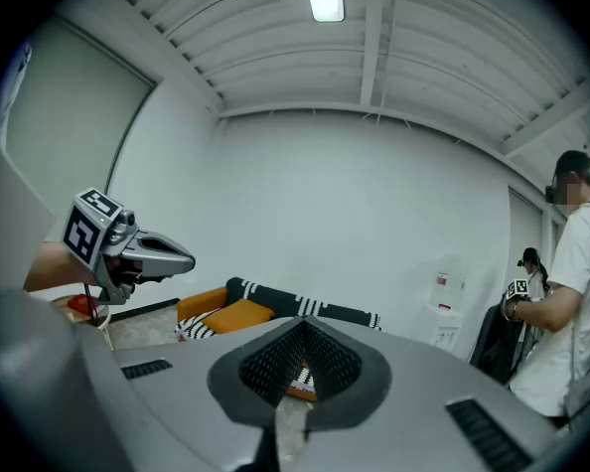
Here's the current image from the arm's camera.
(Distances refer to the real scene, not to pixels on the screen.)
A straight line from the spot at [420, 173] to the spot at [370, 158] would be 1.7 ft long.
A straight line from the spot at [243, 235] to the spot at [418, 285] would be 5.9 ft long.
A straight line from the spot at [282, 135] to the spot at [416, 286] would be 6.9 ft long.
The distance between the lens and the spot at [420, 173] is 3.7 ft.
